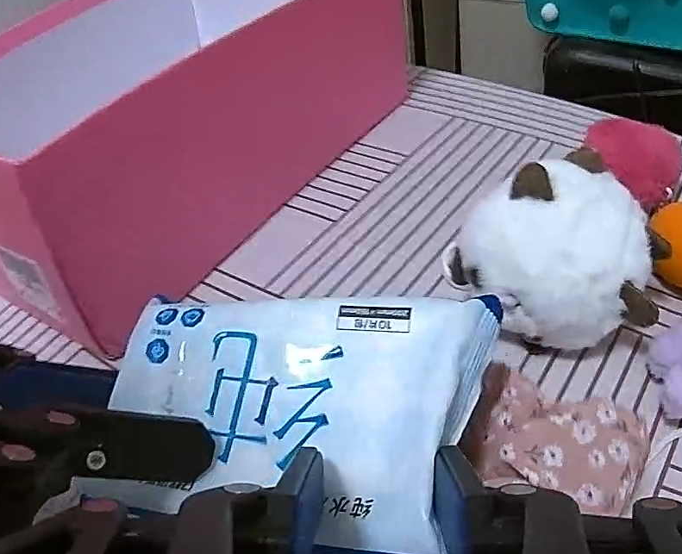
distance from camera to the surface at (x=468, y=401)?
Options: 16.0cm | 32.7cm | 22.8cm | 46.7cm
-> 16.0cm
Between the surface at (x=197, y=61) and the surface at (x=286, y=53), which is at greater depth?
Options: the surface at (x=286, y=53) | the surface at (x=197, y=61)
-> the surface at (x=286, y=53)
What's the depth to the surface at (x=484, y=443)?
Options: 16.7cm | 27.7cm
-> 16.7cm
